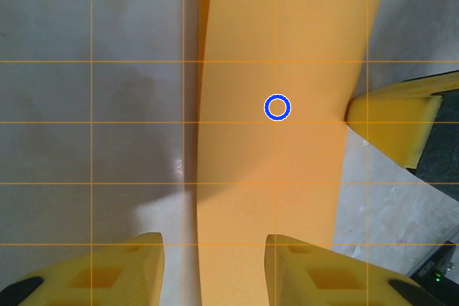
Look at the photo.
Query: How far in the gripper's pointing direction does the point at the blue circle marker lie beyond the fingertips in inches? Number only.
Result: 1.8
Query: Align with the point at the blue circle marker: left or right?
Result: right
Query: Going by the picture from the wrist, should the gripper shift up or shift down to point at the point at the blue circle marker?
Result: up
